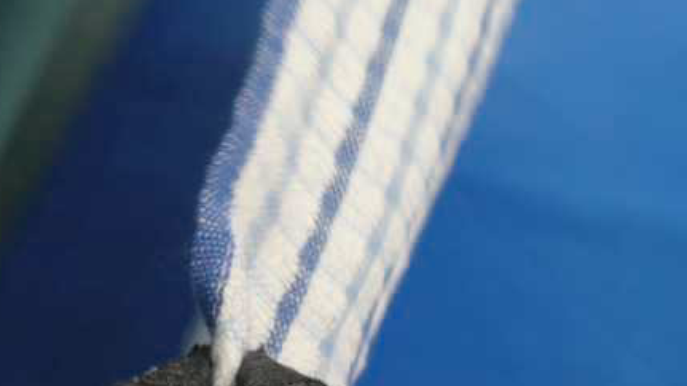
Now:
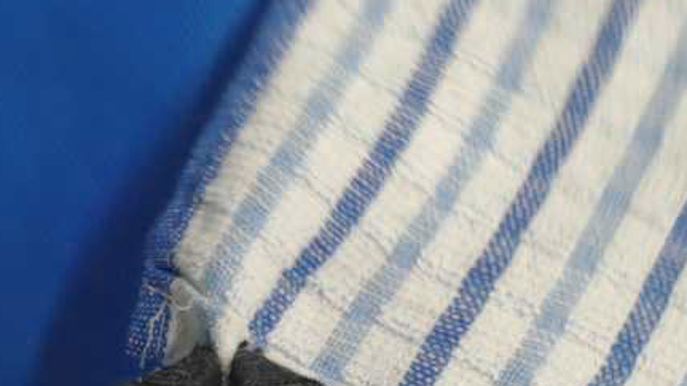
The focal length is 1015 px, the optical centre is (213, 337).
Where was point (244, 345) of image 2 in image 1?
moved
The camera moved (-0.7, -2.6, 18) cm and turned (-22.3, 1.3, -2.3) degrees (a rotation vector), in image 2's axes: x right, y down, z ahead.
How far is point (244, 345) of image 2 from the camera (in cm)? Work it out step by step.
Match in image 1: it moved, so can't triangulate
Depth by eye ≈ 16.0 cm
